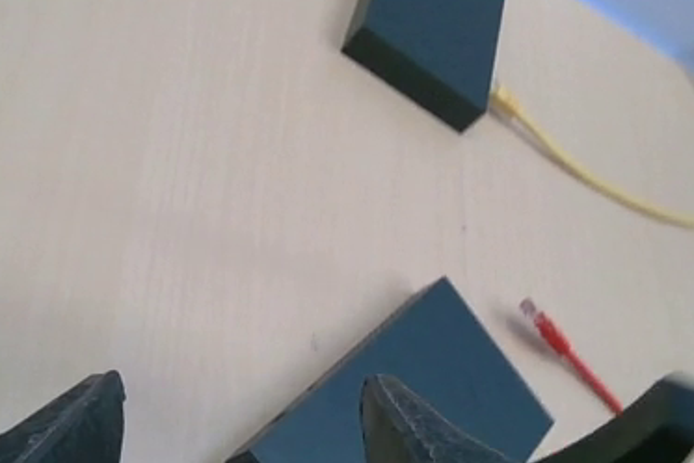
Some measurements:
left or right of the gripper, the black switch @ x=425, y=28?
right
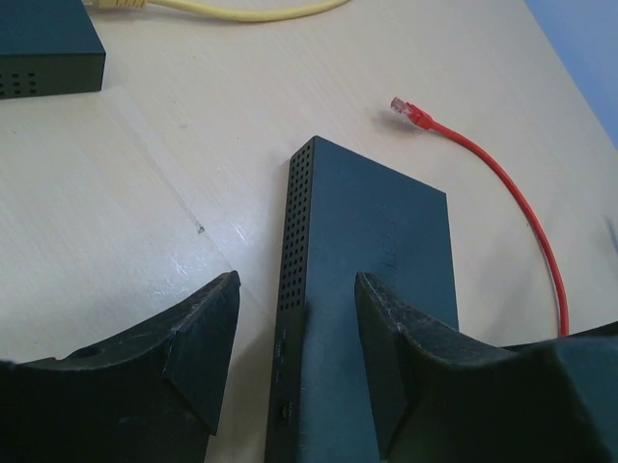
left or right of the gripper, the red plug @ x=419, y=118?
right
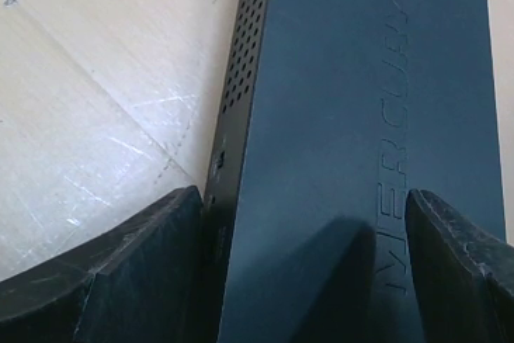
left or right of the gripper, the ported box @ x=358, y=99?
right
